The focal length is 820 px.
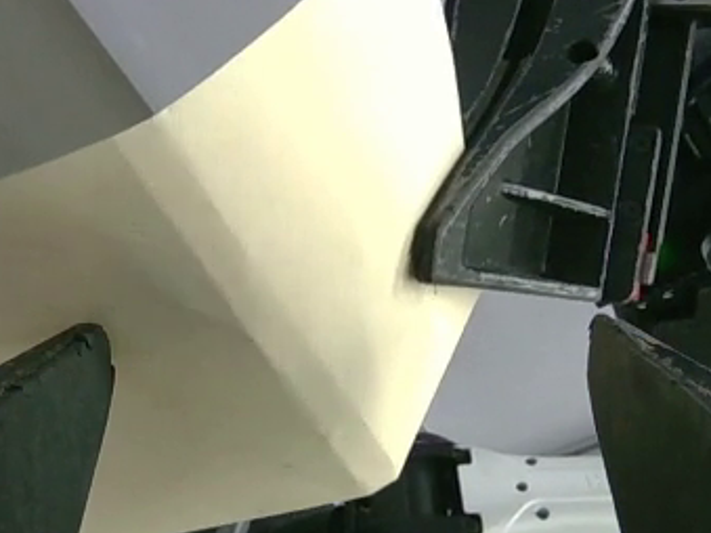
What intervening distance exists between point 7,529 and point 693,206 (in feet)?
0.944

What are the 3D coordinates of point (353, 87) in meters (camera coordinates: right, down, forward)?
(0.000, -0.031, 0.140)

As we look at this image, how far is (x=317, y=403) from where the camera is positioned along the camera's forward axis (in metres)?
0.156

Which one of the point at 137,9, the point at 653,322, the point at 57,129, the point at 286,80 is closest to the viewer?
the point at 286,80

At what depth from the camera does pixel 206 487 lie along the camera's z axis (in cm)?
17.0

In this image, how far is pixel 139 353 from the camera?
144 mm

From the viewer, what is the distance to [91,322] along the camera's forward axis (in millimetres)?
138

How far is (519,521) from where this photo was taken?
479mm

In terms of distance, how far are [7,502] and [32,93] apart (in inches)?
20.52

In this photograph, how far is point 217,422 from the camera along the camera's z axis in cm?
15.6

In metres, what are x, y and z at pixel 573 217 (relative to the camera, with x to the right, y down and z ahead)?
(0.059, -0.013, 0.221)

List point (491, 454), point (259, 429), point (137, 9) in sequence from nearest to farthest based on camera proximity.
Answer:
point (259, 429) → point (491, 454) → point (137, 9)

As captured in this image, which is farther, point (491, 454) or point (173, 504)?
point (491, 454)

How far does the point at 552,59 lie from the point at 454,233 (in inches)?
2.55

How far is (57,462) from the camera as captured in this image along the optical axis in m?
0.122

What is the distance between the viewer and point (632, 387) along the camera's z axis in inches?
4.97

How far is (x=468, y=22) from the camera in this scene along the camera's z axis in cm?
22.7

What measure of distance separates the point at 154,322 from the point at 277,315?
21mm

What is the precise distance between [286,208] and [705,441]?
0.071 meters

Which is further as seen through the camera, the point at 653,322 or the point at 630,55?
the point at 653,322

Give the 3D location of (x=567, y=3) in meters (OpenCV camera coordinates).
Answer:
(0.057, -0.070, 0.217)

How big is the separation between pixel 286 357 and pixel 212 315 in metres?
0.017

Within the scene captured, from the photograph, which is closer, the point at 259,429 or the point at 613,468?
the point at 613,468
